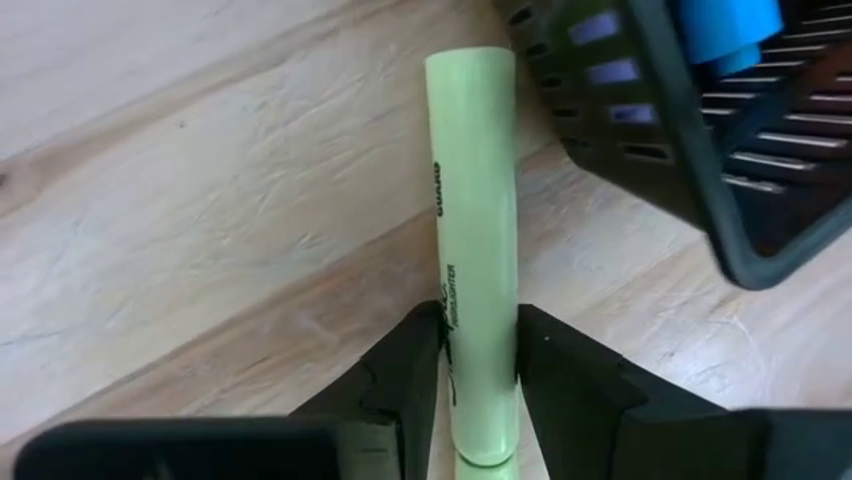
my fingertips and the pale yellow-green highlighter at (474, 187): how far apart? Approx. 39 millimeters.
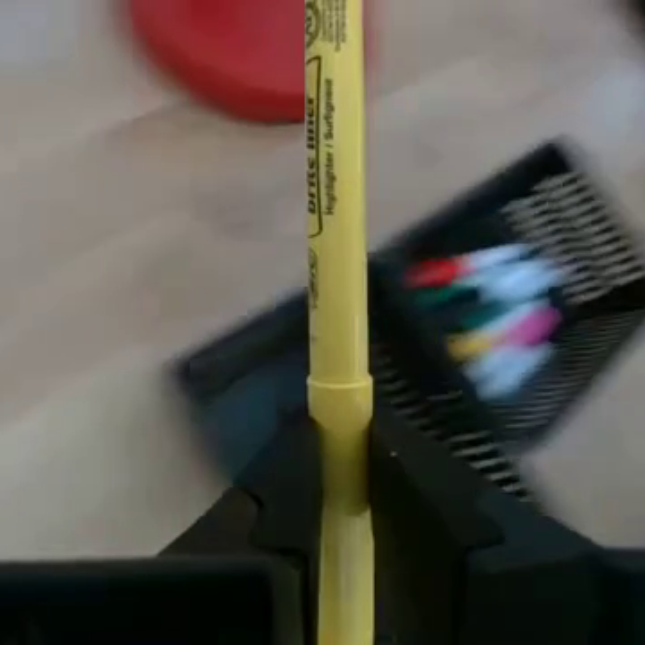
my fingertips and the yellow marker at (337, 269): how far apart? Approx. 33 millimeters.
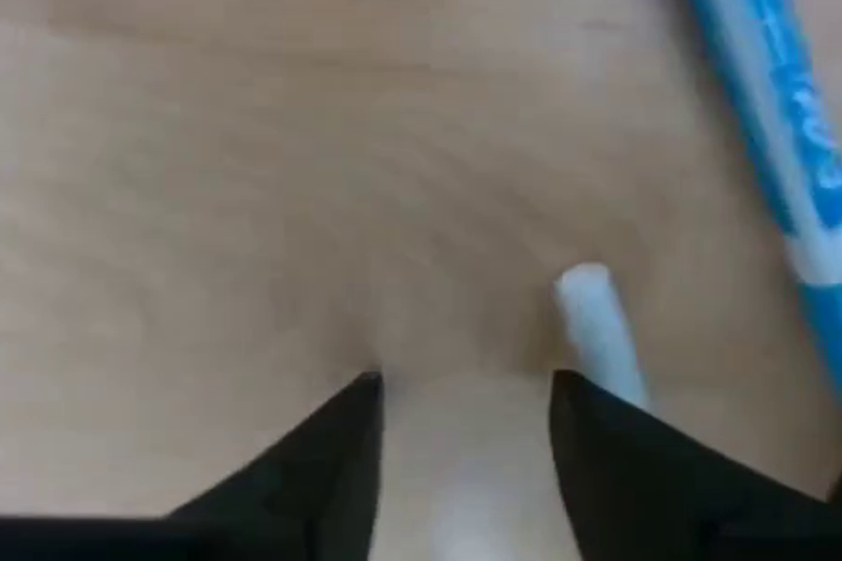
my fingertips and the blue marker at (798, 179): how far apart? Approx. 71 millimeters.
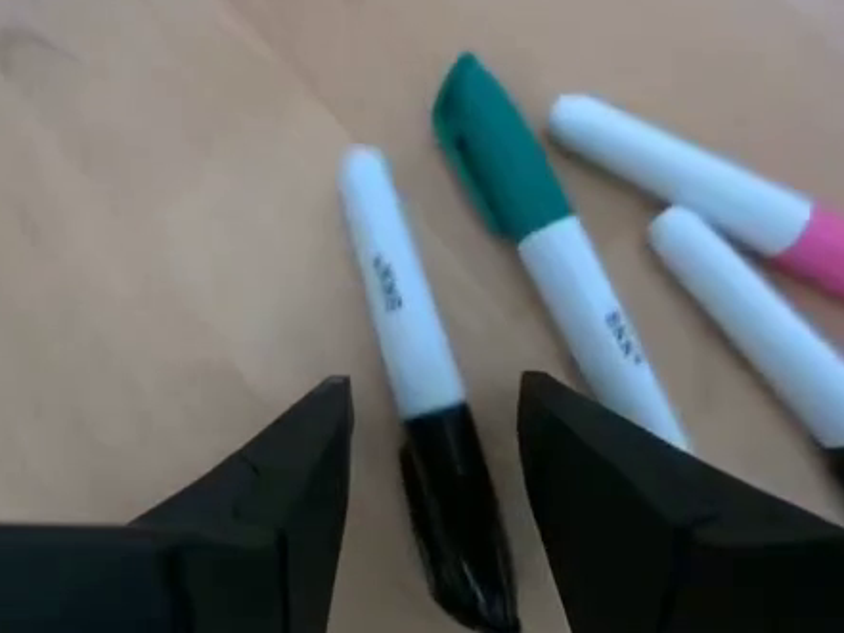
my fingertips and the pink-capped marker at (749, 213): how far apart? Approx. 73 millimeters.
